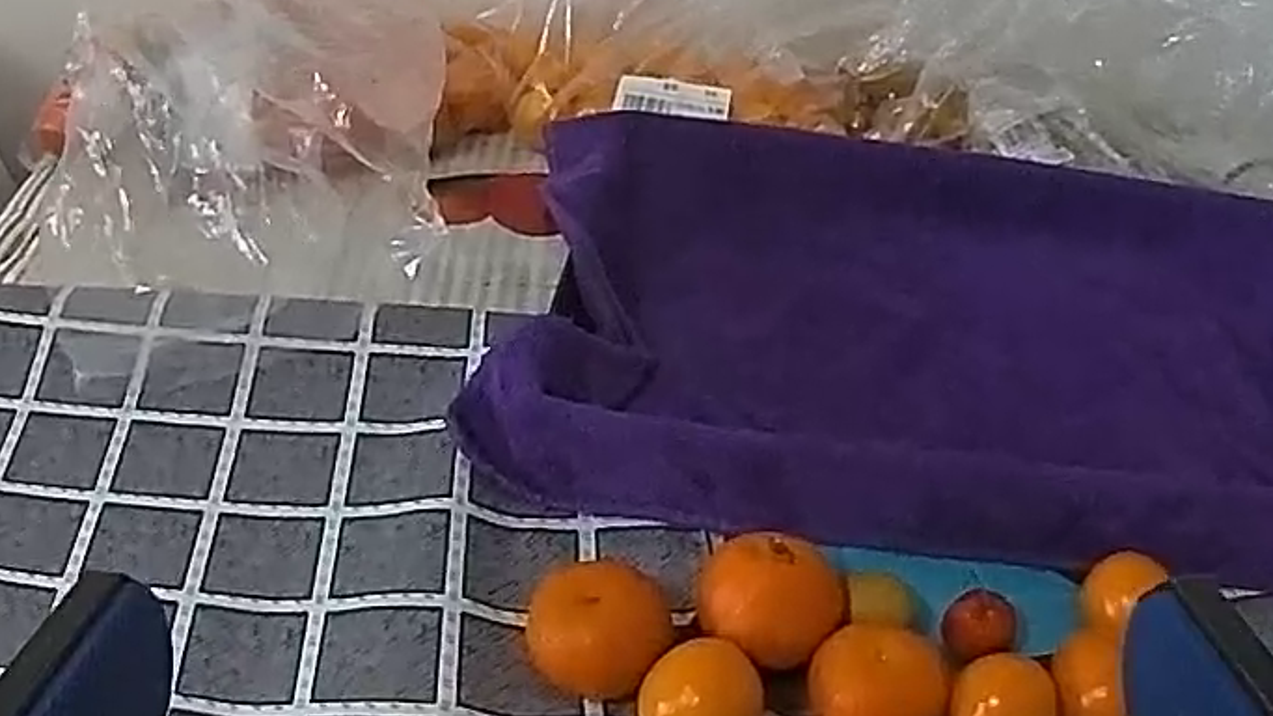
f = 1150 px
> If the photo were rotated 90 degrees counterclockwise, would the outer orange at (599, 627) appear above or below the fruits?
below
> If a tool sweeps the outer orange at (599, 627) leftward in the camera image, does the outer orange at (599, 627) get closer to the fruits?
no
